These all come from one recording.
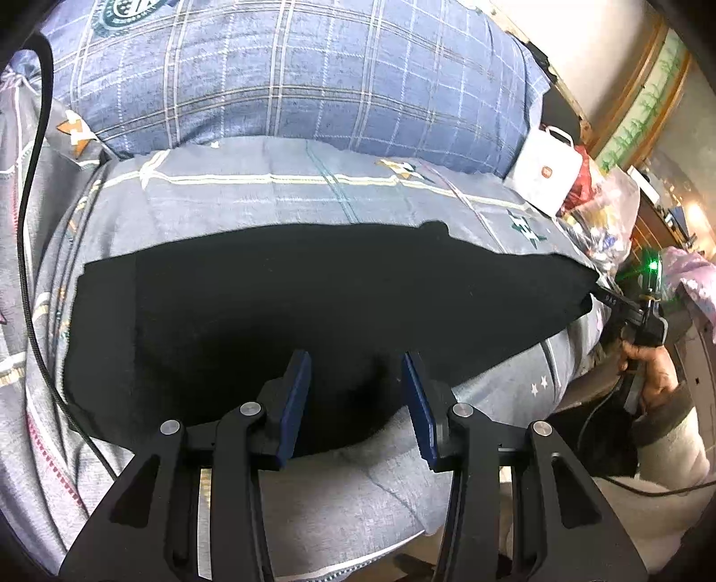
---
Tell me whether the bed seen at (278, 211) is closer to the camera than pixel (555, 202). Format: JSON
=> {"value": true}
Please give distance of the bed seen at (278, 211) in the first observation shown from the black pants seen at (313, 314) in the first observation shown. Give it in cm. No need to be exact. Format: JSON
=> {"value_cm": 13}
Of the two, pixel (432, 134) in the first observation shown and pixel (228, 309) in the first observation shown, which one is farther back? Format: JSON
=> {"value": "pixel (432, 134) in the first observation shown"}
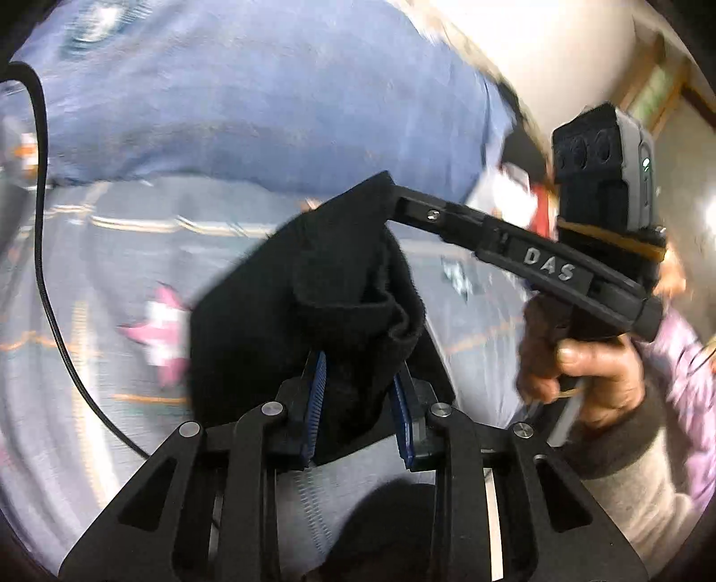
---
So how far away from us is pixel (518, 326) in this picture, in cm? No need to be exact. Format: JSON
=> {"value_cm": 54}
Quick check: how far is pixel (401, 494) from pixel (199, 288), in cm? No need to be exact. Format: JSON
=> {"value_cm": 28}
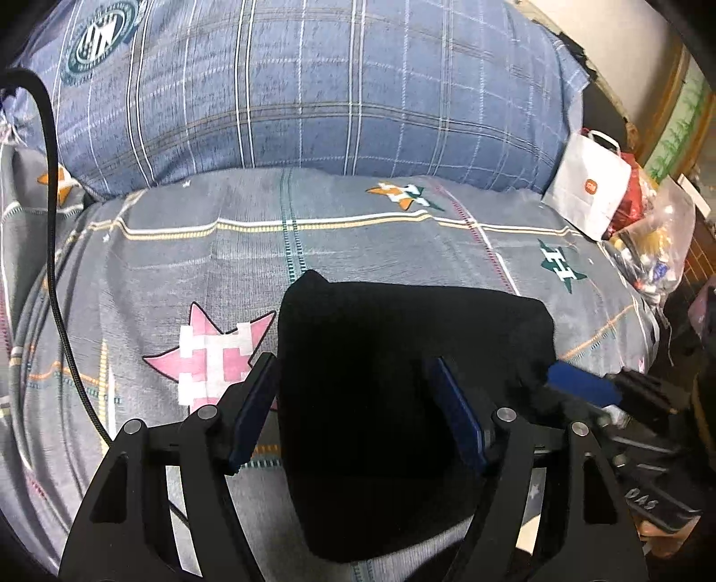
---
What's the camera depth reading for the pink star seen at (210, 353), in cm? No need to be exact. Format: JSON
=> {"value_cm": 17}
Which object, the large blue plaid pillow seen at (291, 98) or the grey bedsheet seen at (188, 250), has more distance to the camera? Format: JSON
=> {"value": "large blue plaid pillow"}
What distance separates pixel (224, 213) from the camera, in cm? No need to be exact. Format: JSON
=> {"value_cm": 26}
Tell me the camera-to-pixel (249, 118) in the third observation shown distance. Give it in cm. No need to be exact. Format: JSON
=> {"value_cm": 29}
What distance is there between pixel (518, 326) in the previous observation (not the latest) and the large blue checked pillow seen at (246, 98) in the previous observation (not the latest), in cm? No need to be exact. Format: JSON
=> {"value_cm": 69}
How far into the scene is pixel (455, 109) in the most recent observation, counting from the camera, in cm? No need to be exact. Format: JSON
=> {"value_cm": 37}
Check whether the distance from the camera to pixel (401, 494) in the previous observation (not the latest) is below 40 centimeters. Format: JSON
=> {"value": true}
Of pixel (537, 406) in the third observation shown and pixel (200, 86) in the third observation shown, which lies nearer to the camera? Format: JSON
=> {"value": "pixel (537, 406) in the third observation shown"}
